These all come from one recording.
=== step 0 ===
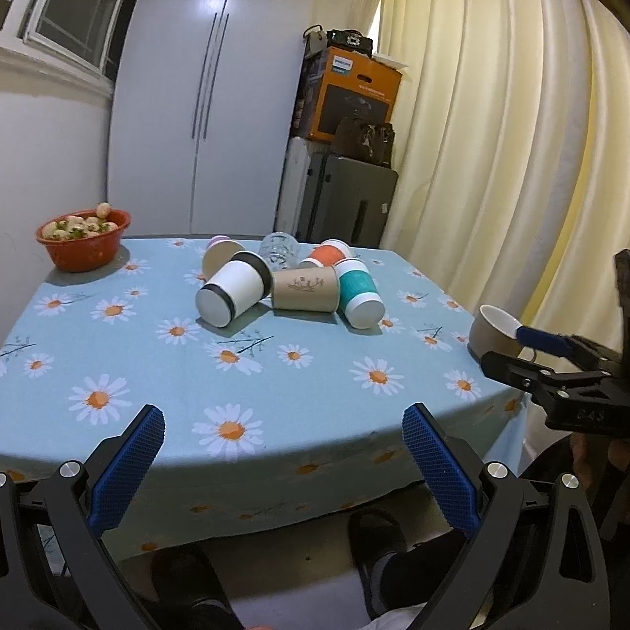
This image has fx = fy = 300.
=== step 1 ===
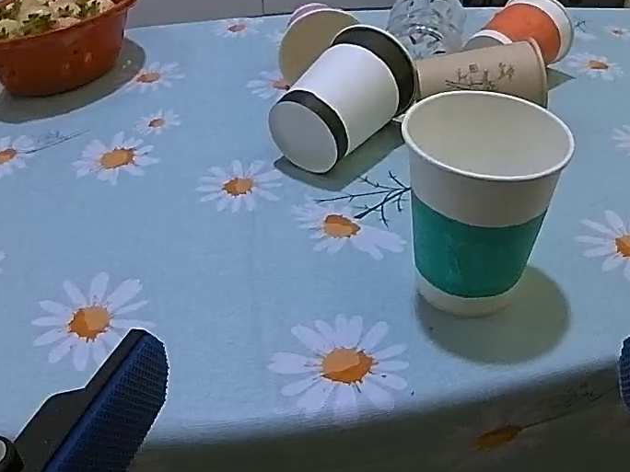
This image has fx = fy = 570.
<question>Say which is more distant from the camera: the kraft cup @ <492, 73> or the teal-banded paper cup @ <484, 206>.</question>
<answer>The kraft cup, by depth.</answer>
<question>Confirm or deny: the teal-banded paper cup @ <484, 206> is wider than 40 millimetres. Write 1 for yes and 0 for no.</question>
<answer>1</answer>
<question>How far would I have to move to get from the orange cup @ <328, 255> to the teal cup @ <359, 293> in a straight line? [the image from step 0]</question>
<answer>Estimated: 114 millimetres.</answer>
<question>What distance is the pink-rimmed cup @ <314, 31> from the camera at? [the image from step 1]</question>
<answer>The camera is 423 millimetres from the pink-rimmed cup @ <314, 31>.</answer>
